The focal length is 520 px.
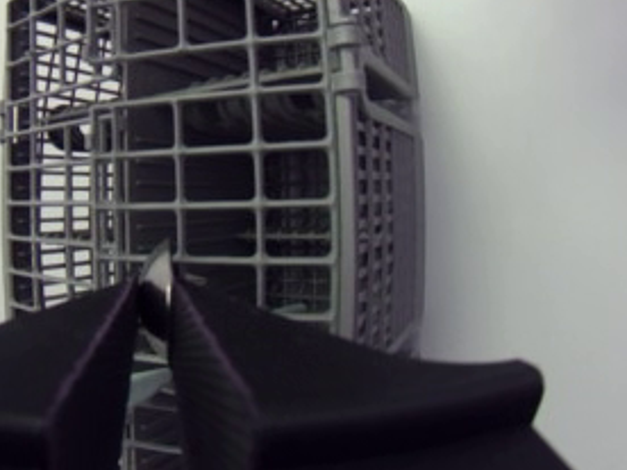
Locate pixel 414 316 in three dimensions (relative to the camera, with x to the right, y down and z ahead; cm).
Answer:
(4.6, 3.6, 22.4)

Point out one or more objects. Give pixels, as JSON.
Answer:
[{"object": "basket", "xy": [230, 126]}]

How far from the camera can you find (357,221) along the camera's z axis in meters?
0.13

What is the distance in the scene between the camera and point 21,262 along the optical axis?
0.589 feet

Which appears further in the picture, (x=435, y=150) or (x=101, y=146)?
(x=435, y=150)

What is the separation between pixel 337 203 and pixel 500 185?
0.13 metres

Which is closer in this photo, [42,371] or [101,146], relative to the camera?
[42,371]

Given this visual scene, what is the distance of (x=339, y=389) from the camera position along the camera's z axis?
49 mm

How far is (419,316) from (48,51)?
195 millimetres

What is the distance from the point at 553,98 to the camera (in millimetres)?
211

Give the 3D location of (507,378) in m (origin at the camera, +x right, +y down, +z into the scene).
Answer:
(0.020, 0.015, 0.048)

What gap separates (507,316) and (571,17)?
0.14 meters

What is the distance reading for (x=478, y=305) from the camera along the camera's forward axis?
0.23 metres

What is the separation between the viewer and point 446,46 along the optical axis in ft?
0.74

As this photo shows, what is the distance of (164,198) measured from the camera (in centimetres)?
15.9

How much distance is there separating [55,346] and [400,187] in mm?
147

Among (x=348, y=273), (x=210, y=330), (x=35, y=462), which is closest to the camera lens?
(x=35, y=462)

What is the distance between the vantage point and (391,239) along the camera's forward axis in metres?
0.17
